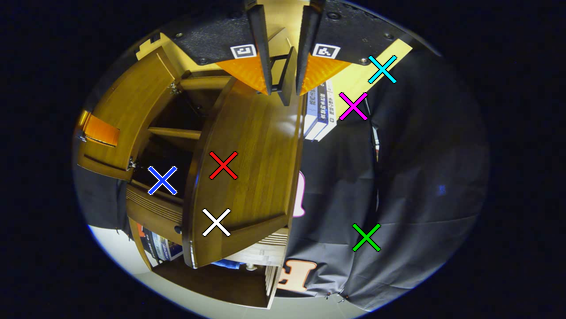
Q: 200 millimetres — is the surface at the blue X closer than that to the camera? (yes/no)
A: No.
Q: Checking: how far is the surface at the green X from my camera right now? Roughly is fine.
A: The camera is 412 millimetres from the surface at the green X.
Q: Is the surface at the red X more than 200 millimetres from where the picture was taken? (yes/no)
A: No.
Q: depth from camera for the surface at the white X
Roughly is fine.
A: The depth is 100 millimetres.
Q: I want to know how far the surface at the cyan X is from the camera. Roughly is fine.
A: The depth is 321 millimetres.
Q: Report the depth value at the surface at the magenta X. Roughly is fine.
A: Approximately 727 millimetres.
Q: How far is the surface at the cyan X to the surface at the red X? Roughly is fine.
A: I'd say 595 millimetres.
